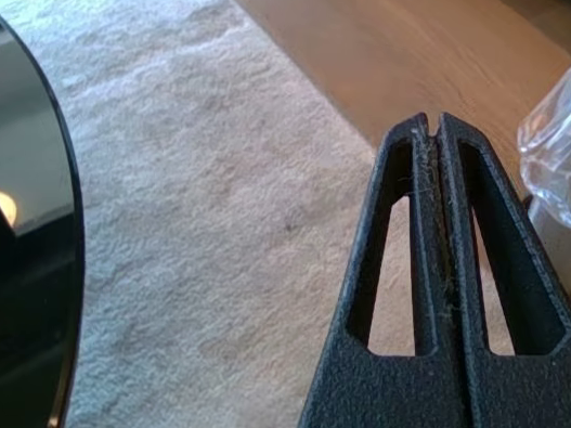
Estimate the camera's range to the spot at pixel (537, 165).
69.5 centimetres
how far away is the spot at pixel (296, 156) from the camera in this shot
105.3 centimetres
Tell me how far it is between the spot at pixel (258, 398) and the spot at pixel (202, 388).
6.7 centimetres
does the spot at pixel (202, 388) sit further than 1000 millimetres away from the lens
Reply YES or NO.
NO
